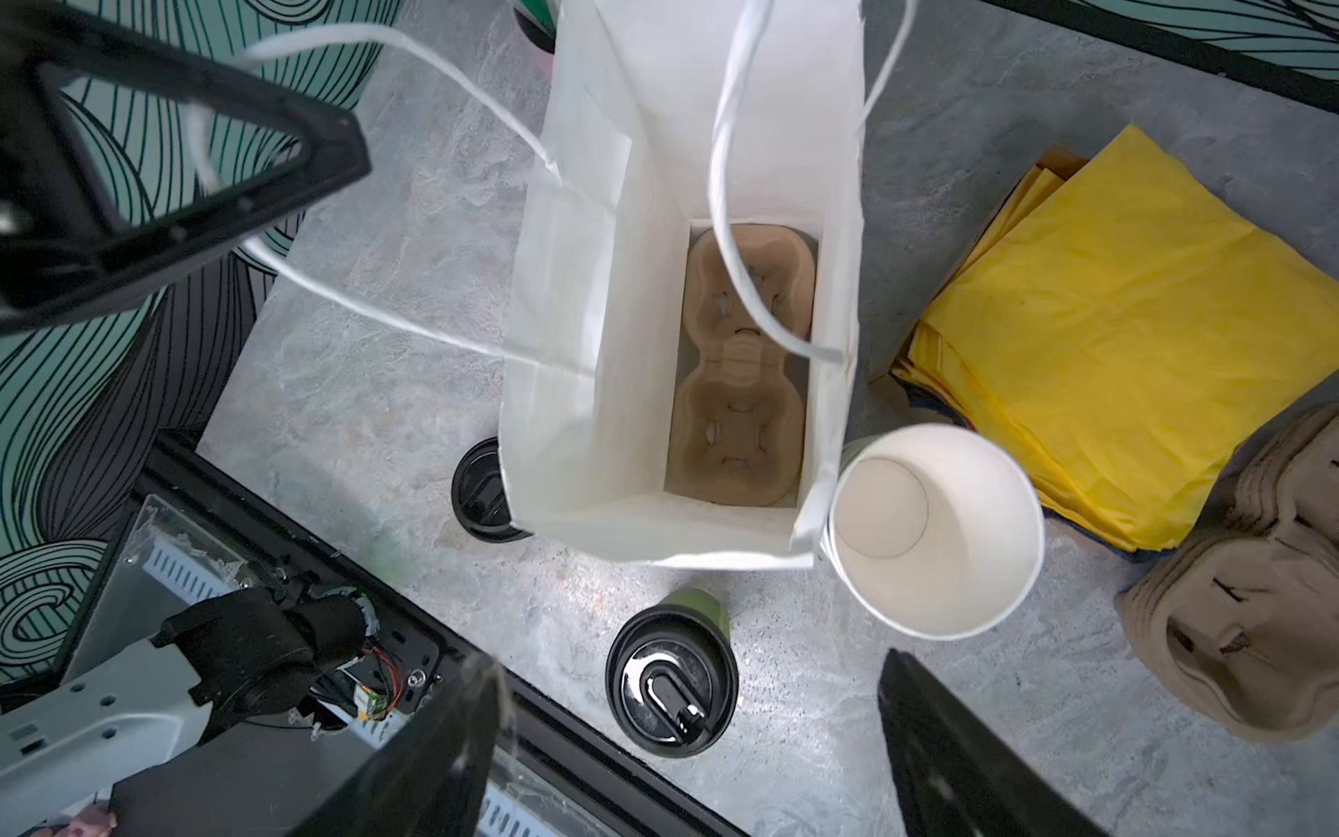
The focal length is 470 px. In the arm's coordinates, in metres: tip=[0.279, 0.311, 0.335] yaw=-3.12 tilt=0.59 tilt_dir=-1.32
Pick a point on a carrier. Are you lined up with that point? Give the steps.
Carrier: pixel (739, 362)
Spot straight below the gripper: (740, 519)
Gap right in the image ≈ 0.002 m
Gap up in the image ≈ 0.121 m
Image right, in the arm's axes = (cos(yaw), sin(yaw)) = (cos(-3.12), sin(-3.12)) = (-1.000, -0.022)
Image up, in the arm's axes = (-sin(yaw), cos(yaw)) = (0.022, -1.000)
Move = gap right × image right + gap up × image up = 0.002 × (-1.000, -0.022) + 0.121 × (0.022, -1.000) = (0.001, -0.121) m
Goal = tip + move = (0.279, 0.311) + (0.001, -0.121) = (0.280, 0.190) m
Distance to move = √(0.001² + (-0.121)²) = 0.121 m
Lined up (within 0.02 m)? 0.121 ≥ 0.02, so no
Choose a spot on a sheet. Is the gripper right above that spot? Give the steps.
Sheet: pixel (1108, 326)
Spot straight below the gripper: (740, 519)
Gap right in the image ≈ 0.269 m
Gap up in the image ≈ 0.139 m
Image right, in the arm's axes = (cos(yaw), sin(yaw)) = (cos(-3.12), sin(-3.12)) = (-1.000, -0.022)
Image up, in the arm's axes = (-sin(yaw), cos(yaw)) = (0.022, -1.000)
Move = gap right × image right + gap up × image up = 0.269 × (-1.000, -0.022) + 0.139 × (0.022, -1.000) = (-0.266, -0.145) m
Goal = tip + move = (0.279, 0.311) + (-0.266, -0.145) = (0.013, 0.166) m
Distance to move = √((-0.266)² + (-0.145)²) = 0.303 m
Lined up (within 0.02 m)? 0.303 ≥ 0.02, so no
